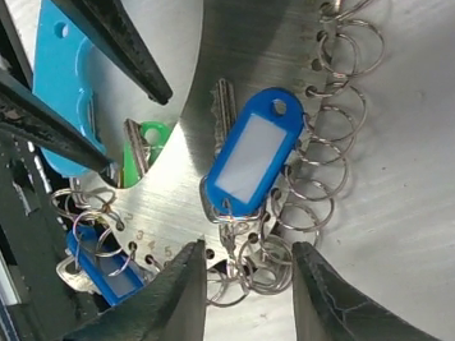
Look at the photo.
<question>Quick check: fingertips to the blue plastic key tag at (262, 138), along the approach axis, how far?</question>
<answer>Still 4.6cm.</answer>
<question>What's the along-axis gap between the gripper tips and the blue handle at (64, 46)?</question>
<answer>Around 9.1cm to go.</answer>
<question>Is the tool tip left of the blue handle at (64, 46)? (yes/no)</question>
<answer>No.</answer>
<question>How far laterally do the gripper fingers have to travel to be aligned with the blue plastic key tag at (262, 138)?</question>
<answer>Close to 0.5cm right.</answer>
